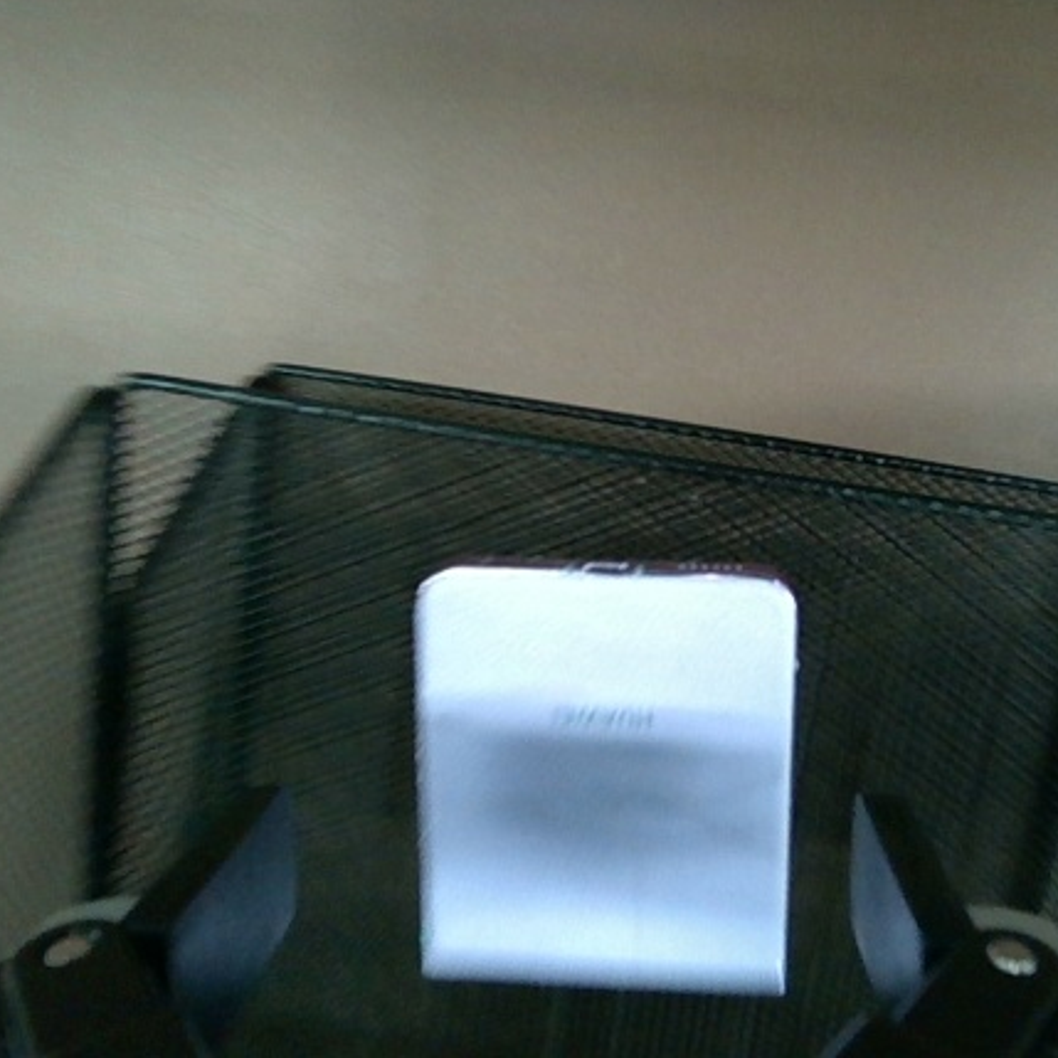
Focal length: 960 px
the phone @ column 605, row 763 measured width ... 7 cm
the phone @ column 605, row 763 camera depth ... 18 cm
